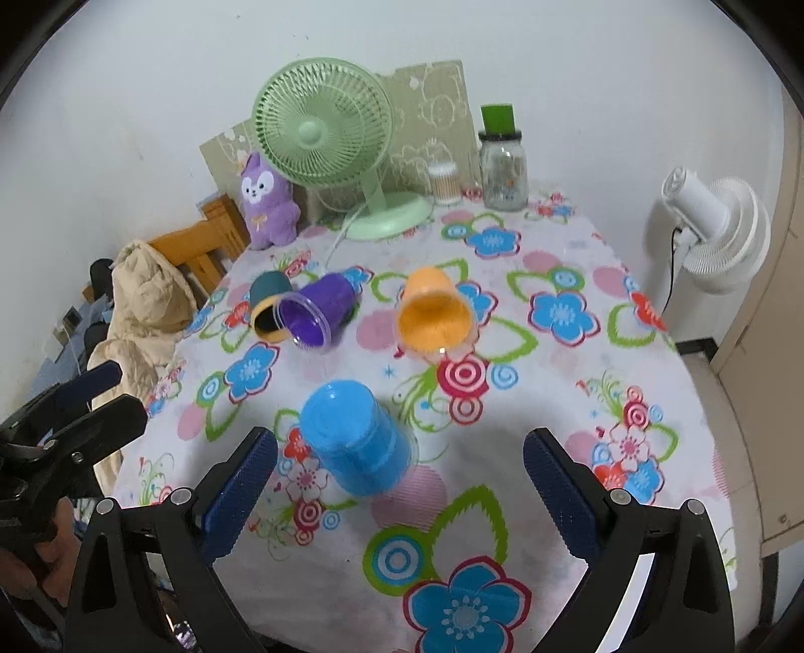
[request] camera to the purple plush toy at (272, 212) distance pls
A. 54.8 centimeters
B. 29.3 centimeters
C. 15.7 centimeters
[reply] A
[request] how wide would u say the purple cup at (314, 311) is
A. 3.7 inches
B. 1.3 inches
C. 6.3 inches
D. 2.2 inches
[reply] A
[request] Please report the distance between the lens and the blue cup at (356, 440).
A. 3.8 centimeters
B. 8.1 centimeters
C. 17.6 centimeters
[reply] C
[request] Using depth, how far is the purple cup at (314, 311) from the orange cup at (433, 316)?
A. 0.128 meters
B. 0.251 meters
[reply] A
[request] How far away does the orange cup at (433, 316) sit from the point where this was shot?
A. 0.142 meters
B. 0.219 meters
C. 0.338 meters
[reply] C
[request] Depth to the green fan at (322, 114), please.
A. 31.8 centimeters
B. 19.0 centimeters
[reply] A
